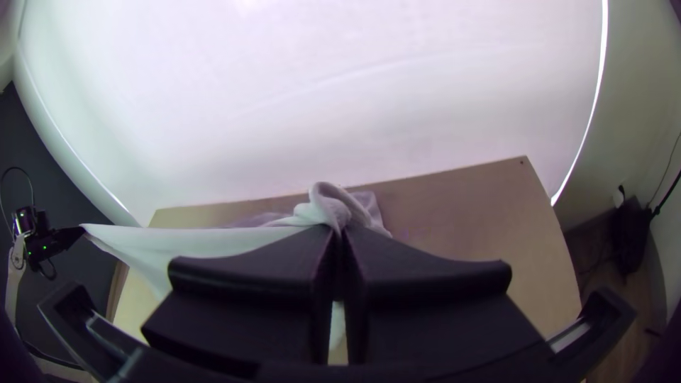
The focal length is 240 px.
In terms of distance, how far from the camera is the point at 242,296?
3.7 centimetres

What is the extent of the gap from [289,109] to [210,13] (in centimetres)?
23.7

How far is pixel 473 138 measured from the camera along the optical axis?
1.472ft

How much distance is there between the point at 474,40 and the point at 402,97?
0.547 feet

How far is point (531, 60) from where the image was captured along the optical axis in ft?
1.042

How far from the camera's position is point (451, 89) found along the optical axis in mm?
386

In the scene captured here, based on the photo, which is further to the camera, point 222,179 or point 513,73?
point 222,179

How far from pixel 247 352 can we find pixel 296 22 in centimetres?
39.4

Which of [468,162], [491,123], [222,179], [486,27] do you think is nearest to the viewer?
[486,27]

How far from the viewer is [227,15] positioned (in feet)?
1.046

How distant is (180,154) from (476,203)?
27.53 inches

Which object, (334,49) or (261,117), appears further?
(261,117)

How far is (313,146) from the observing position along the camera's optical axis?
1.643 feet

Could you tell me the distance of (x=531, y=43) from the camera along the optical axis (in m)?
0.296

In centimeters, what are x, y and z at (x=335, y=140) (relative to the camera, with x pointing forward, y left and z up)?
(48.5, 0.7, 4.2)

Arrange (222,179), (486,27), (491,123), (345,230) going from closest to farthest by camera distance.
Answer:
(345,230) < (486,27) < (491,123) < (222,179)

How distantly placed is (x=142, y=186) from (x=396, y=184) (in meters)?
0.877

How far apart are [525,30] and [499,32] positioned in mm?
60

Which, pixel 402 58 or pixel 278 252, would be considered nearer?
pixel 278 252

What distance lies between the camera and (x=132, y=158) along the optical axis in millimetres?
583

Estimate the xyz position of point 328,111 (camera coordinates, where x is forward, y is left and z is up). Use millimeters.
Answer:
(443, 21, 92)

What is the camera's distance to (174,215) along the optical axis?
69.2 cm

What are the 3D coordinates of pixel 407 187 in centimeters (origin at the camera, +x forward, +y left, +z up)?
(47.7, -13.7, -5.2)
